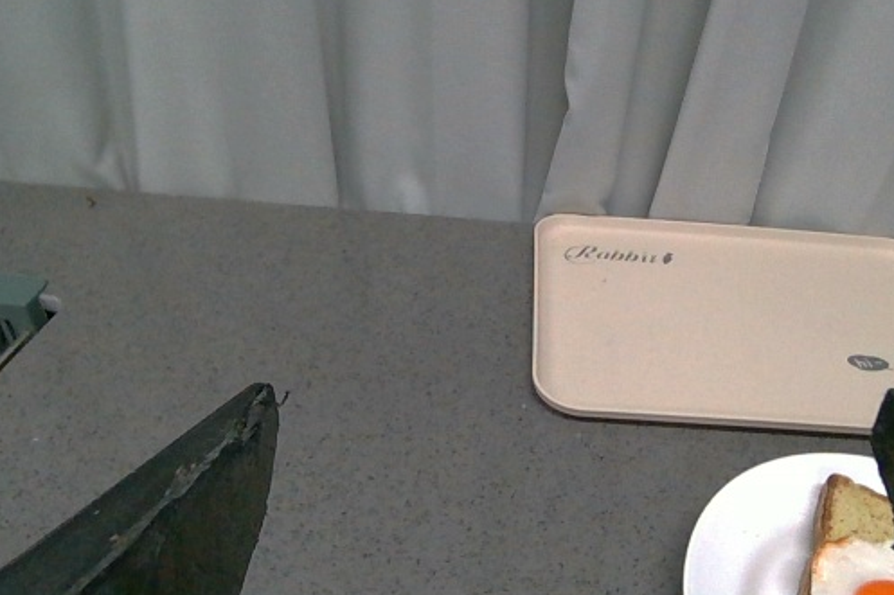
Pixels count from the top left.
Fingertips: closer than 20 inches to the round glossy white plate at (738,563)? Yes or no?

yes

